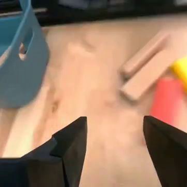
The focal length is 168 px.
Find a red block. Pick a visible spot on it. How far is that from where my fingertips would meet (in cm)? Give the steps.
Where the fingertips would meet: pixel (116, 122), depth ≈ 10.9 cm
Red block: pixel (165, 99), depth ≈ 17.7 cm
Ahead = object depth − fingertip depth = 17.7 − 10.9 = 6.8 cm
Right of the fingertips ≈ 5.9 cm
Down from the fingertips ≈ -1.2 cm
Distance = √(ahead² + right² + down²) = √(6.8² + 5.9² + (-1.2)²) = 9.1 cm
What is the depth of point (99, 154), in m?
0.180
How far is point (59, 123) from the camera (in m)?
0.207
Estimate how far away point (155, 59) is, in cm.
21.0
